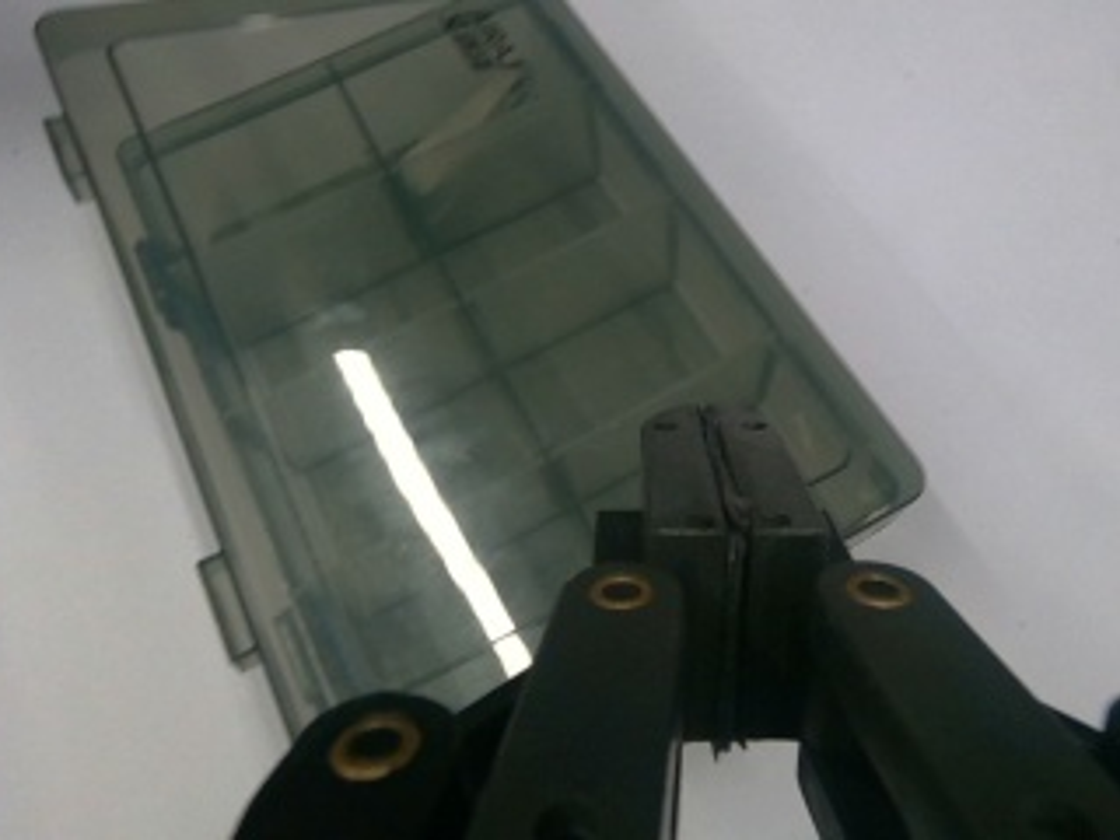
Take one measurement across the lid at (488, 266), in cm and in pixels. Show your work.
True size ≈ 16.9 cm
Edges: (171, 395), (697, 182)
Apparent size = √((697 − 171)² + (395 − 182)²) = 567 px
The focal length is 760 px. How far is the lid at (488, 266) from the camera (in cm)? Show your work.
Distance from the camera = focal length × true size / apparent size = 760 × 16.9 / 567 = 22.7 cm
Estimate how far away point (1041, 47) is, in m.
0.27
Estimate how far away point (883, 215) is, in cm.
24.8
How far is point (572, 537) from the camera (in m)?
0.21
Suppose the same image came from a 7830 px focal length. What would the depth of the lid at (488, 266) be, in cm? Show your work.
Distance from the camera = focal length × true size / apparent size = 7830 × 16.9 / 567 = 233.4 cm
